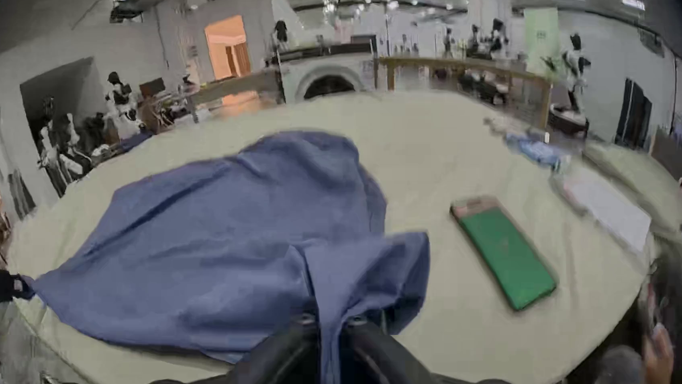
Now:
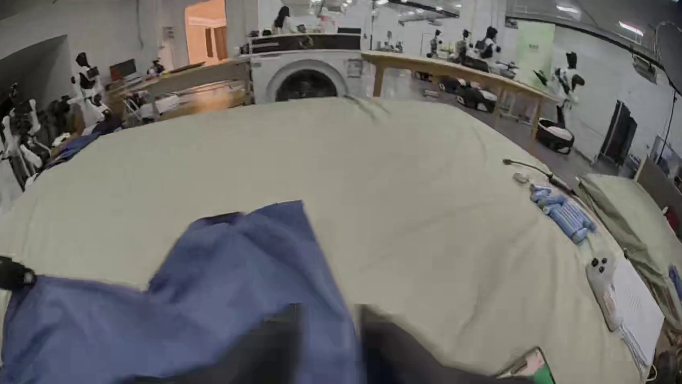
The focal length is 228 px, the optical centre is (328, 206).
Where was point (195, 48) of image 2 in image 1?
[218, 65]
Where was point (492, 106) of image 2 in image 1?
[504, 98]
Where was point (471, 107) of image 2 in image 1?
[487, 101]
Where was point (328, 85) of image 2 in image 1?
[349, 89]
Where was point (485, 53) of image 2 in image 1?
[495, 46]
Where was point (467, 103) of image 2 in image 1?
[484, 98]
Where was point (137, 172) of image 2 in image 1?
[206, 145]
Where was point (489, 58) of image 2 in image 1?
[498, 51]
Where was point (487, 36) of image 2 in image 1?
[494, 28]
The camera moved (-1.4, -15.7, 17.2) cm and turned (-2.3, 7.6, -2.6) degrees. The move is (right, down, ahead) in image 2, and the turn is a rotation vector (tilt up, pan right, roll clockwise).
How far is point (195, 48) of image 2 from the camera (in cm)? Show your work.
Match in image 1: (218, 65)
Lens distortion: too large to triangulate
Depth by eye ≈ 444.3 cm
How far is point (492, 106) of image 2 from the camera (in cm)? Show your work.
Match in image 1: (504, 98)
Lens distortion: too large to triangulate
Depth by eye ≈ 300.2 cm
